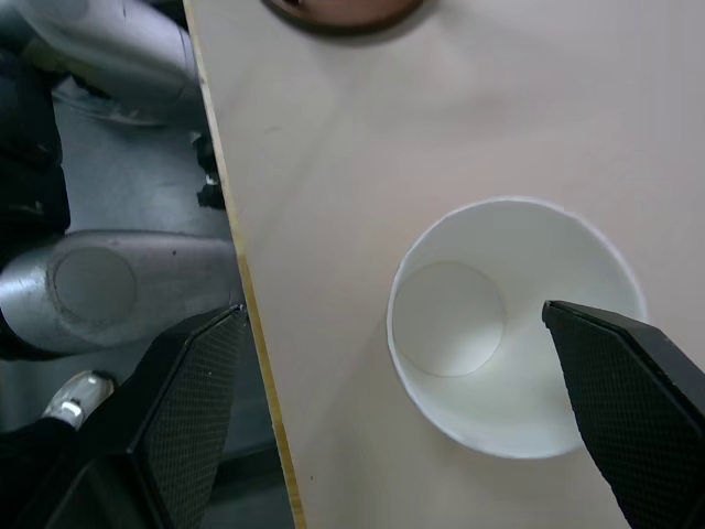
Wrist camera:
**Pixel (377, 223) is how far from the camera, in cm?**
21.6 centimeters

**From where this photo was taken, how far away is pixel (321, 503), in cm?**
19.9 centimeters

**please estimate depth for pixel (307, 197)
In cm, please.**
21.6 centimeters

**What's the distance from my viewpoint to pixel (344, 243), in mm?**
214 millimeters

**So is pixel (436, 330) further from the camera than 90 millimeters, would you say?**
yes

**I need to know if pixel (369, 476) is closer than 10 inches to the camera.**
yes

